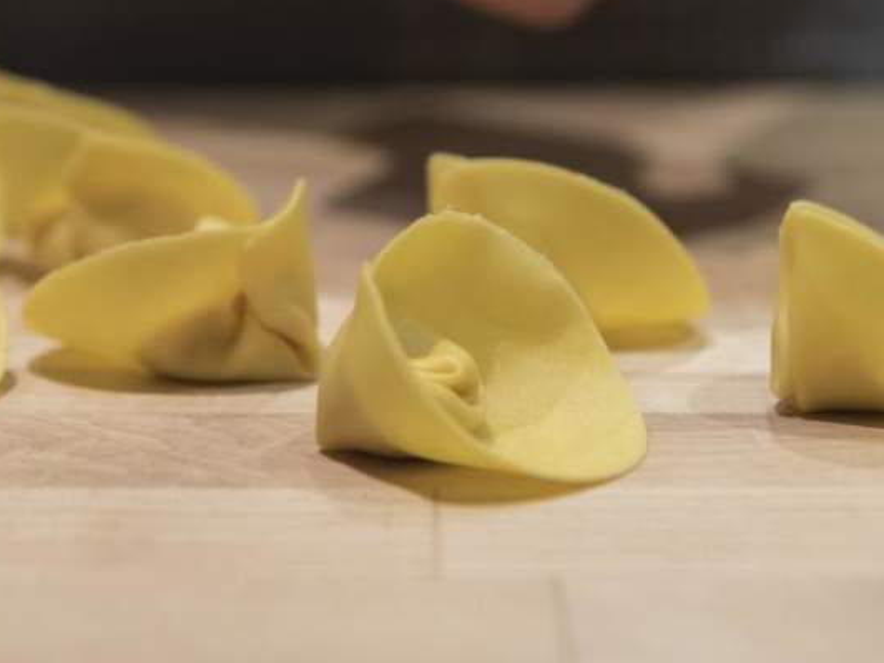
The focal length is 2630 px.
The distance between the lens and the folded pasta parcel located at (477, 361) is 44.1 cm.
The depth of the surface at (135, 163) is 51.1 cm.
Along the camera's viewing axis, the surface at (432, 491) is 42.0 cm out.
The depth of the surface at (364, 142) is 64.9 cm.
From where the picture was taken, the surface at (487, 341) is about 44.3 cm away.
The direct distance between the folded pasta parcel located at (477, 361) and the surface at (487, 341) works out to 0.4 cm.
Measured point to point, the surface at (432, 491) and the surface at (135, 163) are 11.8 cm apart.
